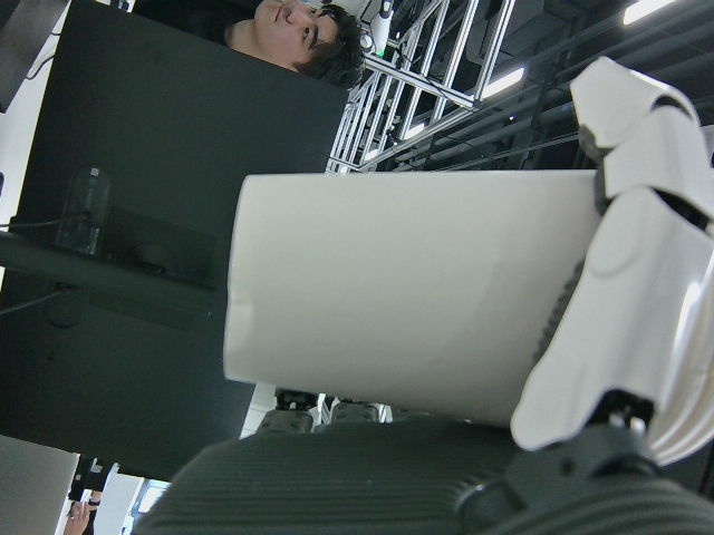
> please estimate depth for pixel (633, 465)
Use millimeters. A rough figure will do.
68
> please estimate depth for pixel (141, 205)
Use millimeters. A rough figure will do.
585
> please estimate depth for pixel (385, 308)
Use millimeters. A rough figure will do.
117
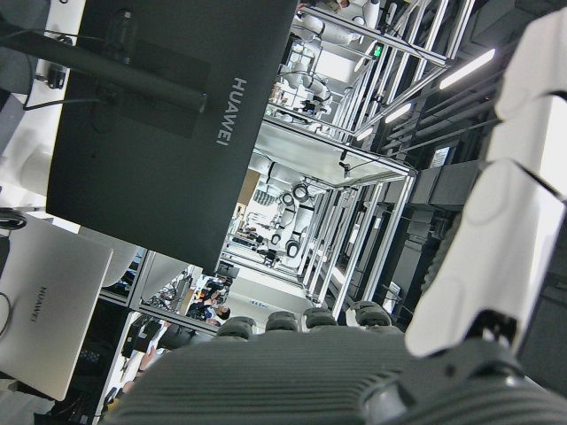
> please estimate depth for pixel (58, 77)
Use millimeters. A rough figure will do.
769
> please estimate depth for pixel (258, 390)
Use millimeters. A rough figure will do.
86
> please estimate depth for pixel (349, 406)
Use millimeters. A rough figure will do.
82
